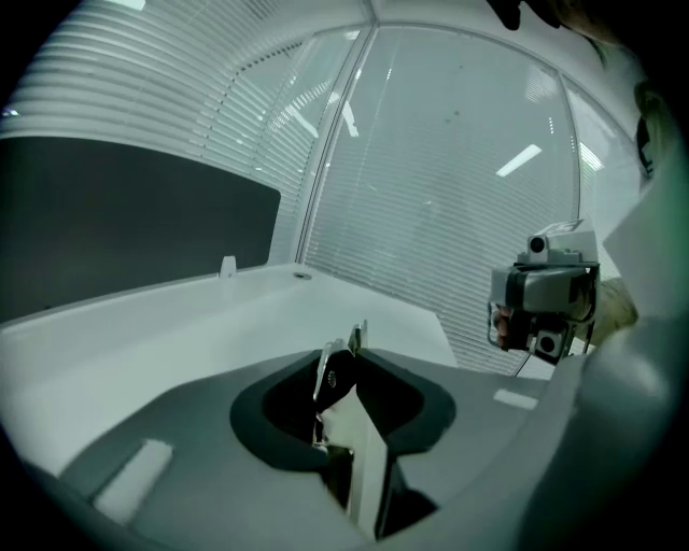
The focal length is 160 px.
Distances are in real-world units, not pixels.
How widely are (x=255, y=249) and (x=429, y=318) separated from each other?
59.0 centimetres

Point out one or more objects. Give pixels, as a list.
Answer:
- thin metal strip (323, 363)

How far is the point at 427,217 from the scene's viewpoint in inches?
21.91

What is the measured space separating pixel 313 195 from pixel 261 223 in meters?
0.34

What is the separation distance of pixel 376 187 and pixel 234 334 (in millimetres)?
661

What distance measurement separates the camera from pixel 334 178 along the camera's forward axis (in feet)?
2.16

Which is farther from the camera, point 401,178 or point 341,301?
point 401,178

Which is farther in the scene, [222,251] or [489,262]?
[489,262]

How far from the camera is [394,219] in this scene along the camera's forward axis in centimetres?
60.0

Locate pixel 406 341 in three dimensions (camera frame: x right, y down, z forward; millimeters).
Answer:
(136, 151, 332)

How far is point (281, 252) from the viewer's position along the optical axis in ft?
2.16

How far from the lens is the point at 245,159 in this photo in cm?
35.0

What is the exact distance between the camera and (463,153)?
1.523 ft

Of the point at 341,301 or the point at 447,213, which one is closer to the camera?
the point at 341,301

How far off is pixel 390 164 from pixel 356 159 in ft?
0.48

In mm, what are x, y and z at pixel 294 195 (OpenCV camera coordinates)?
(-207, -323, 614)

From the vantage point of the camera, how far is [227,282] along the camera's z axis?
0.36 metres

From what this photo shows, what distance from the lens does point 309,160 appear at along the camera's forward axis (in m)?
0.61
